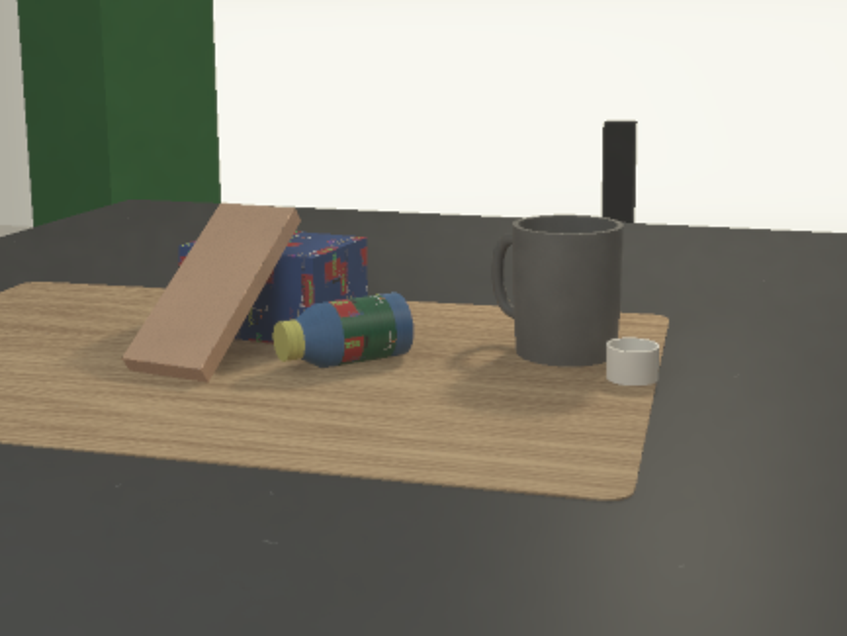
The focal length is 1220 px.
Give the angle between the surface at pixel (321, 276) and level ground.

90 degrees

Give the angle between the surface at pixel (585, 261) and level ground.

90 degrees

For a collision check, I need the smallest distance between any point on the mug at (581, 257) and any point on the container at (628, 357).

2 cm

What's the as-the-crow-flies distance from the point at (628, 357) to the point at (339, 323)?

21 cm

